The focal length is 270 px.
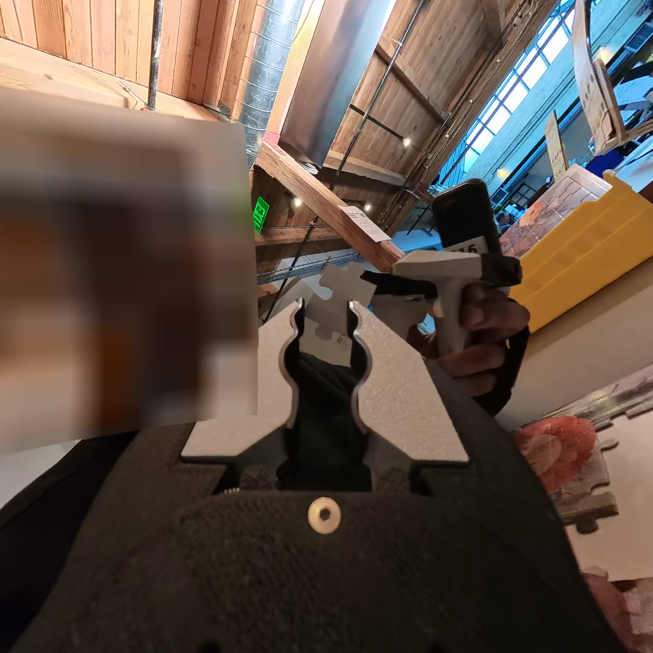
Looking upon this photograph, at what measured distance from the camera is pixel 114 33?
5.740ft

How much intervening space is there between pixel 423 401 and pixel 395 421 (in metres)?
0.012

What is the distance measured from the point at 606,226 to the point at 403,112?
5.176 metres

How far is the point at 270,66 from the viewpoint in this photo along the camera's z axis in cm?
180.1

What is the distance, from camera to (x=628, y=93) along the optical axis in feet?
10.827

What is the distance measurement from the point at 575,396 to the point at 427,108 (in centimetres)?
587.5

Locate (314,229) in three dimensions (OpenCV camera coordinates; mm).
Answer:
(-192, -1584, 4484)

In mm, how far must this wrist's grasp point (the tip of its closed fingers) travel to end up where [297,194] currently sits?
2464

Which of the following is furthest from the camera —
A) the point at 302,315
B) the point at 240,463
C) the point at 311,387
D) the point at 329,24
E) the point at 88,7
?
the point at 329,24

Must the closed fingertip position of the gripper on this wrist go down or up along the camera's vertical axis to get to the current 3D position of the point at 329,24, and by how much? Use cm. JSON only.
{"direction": "up", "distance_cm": 211.3}

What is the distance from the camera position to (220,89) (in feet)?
7.759

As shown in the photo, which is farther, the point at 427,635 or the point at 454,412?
the point at 454,412

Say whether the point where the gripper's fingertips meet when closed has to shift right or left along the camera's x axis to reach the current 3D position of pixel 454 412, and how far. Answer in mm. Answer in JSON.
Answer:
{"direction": "right", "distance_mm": 35}

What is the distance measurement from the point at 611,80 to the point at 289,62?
16.913 ft

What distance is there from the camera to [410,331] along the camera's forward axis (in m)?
0.245

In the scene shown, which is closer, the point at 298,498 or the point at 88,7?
the point at 298,498

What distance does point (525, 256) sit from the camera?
1.305ft

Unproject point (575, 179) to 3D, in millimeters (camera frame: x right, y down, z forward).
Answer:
(463, -274, 509)

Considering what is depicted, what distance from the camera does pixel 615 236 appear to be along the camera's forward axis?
33.9 cm

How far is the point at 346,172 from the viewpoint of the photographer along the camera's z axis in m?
4.233

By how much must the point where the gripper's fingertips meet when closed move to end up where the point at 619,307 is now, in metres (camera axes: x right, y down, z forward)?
(0.320, -0.006, 0.147)

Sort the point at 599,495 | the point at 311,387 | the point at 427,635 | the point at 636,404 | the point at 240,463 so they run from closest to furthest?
the point at 427,635 < the point at 240,463 < the point at 599,495 < the point at 636,404 < the point at 311,387

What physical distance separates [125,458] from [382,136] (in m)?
5.314

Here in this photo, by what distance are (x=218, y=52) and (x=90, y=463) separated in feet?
10.045

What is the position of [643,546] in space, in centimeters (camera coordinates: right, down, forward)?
(13.9, 9.6, 12.0)

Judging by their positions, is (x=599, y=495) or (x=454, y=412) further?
(x=599, y=495)

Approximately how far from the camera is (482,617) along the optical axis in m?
0.039
